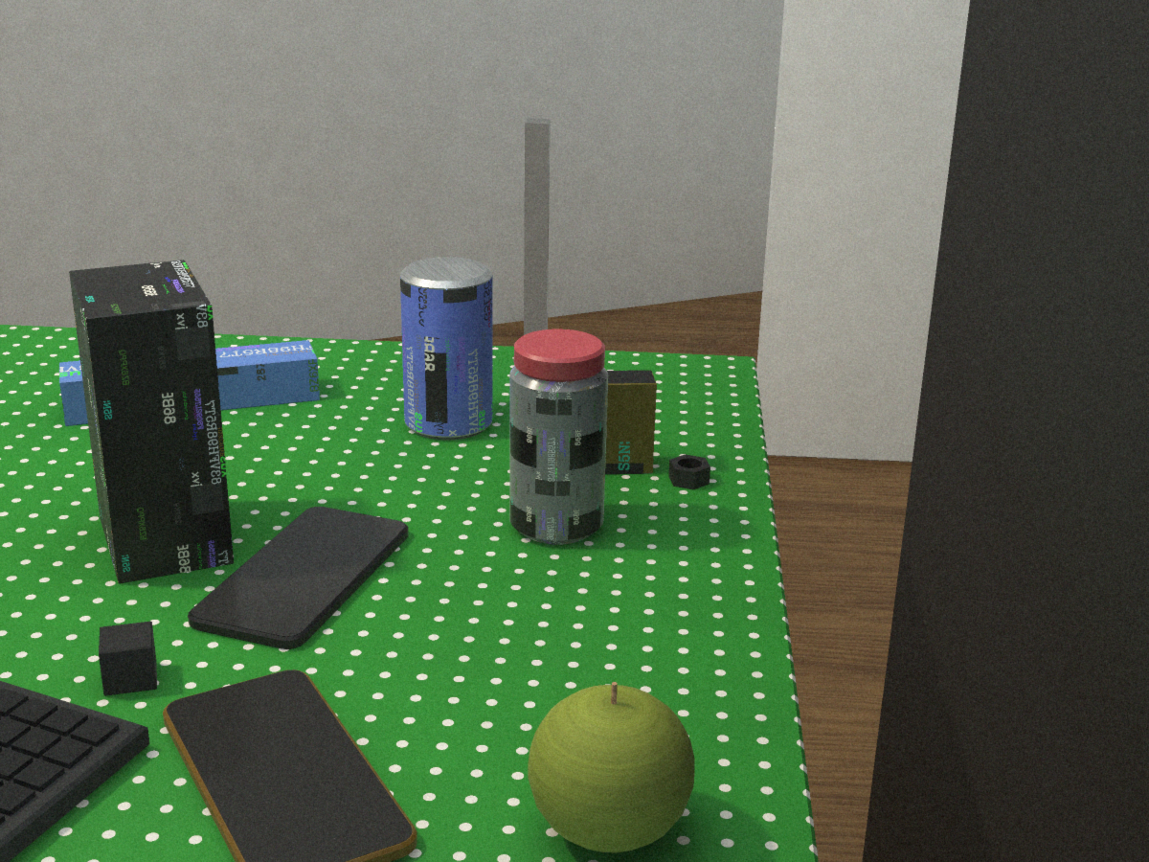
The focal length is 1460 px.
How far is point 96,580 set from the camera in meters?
0.872

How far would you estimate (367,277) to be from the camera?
3.705 m

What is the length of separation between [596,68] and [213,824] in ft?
10.730

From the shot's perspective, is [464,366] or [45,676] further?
[464,366]

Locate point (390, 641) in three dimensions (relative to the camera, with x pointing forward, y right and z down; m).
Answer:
(0.817, -0.103, 0.118)

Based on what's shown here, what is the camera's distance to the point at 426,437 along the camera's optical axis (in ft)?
3.517

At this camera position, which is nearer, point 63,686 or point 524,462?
point 63,686

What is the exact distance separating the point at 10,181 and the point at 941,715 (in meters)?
2.776

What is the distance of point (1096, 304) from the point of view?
0.761 meters

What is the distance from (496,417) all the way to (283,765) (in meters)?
0.453

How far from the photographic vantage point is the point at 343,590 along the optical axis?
852 mm

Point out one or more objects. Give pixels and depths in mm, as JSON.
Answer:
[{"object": "jar", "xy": [557, 436], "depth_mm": 888}, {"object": "can", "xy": [447, 347], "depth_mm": 1036}]

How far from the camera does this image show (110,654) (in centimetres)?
75.4

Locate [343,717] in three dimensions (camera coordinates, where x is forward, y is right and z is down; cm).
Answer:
(75.0, -11.9, 14.8)

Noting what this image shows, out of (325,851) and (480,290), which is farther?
(480,290)

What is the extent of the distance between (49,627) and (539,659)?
0.914 ft

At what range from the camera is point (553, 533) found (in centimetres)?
91.5

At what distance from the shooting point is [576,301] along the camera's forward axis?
13.047 feet
